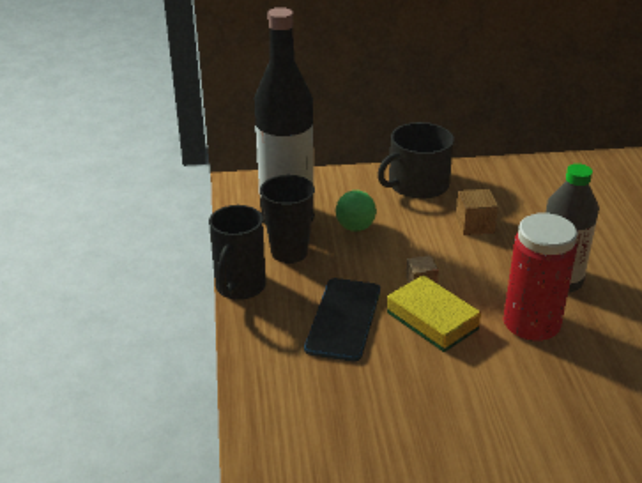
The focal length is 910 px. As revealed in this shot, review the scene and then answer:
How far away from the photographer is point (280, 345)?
3.538 ft

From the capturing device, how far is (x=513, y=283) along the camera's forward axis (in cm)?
105.1

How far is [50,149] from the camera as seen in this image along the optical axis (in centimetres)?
277.2

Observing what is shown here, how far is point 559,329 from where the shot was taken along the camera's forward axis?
108.4 cm

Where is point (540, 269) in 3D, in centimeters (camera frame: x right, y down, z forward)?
(24.7, 3.2, 101.2)

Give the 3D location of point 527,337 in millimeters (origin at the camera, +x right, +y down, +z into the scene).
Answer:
(247, 114, 1072)

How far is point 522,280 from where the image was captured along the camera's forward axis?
1.034 metres

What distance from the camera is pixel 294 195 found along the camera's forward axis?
1.209 meters

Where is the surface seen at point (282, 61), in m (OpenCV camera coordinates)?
(-0.048, -0.225, 1.145)

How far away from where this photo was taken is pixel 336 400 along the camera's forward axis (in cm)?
100.4

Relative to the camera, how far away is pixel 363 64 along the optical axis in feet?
5.283

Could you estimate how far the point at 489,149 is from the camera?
174.1 centimetres
